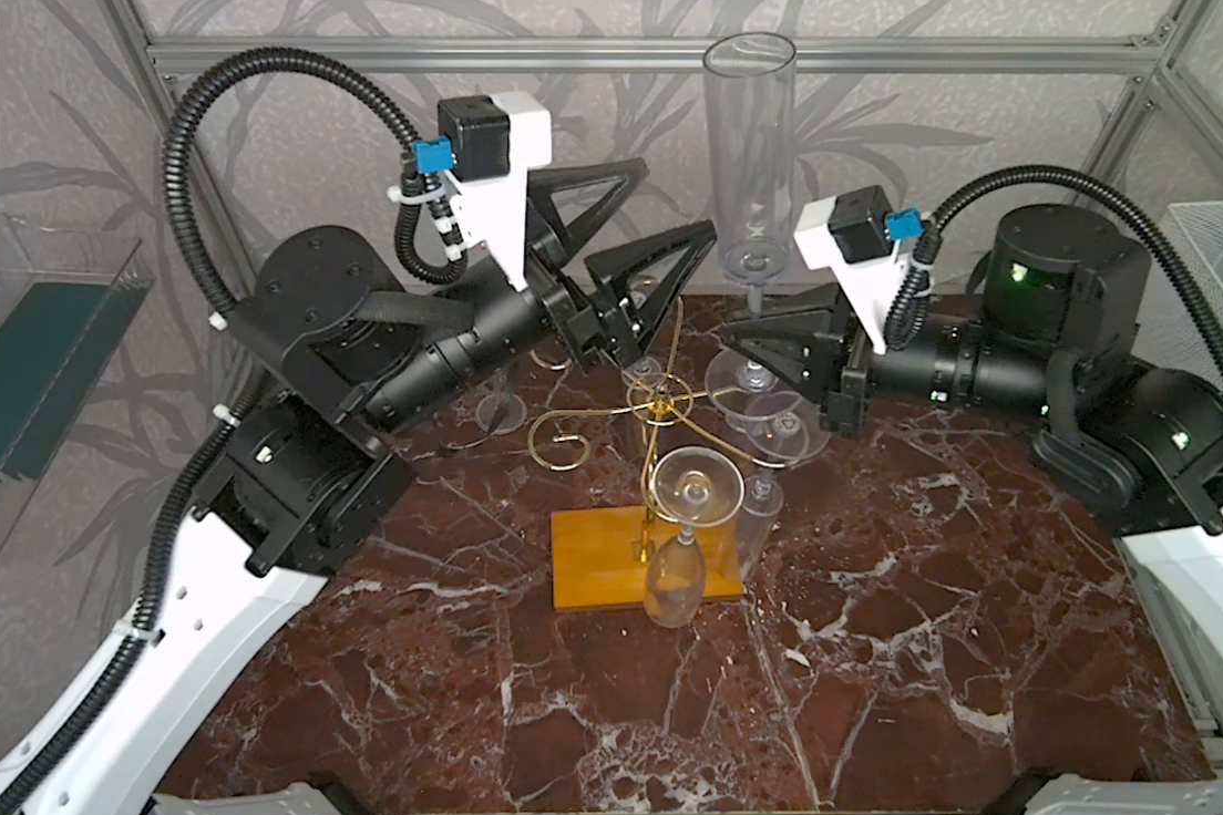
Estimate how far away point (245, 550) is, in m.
0.391
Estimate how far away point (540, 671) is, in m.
0.877
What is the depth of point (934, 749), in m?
0.832
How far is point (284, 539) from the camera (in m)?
0.385
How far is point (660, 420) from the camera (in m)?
0.699
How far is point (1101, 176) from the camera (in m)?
1.089
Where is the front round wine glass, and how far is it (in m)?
(692, 487), 0.632 m
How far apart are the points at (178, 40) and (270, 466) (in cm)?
77.4
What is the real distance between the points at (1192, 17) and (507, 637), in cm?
103.4
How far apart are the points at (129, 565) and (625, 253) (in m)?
0.850
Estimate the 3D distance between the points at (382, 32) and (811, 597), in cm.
82.9
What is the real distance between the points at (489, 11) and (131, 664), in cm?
79.0
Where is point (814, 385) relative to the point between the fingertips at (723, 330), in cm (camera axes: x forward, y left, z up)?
-2.9, -5.4, -3.6
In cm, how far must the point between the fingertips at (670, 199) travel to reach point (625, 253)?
7.3
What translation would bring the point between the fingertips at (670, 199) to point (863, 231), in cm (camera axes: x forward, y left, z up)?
-3.5, -9.9, -2.4
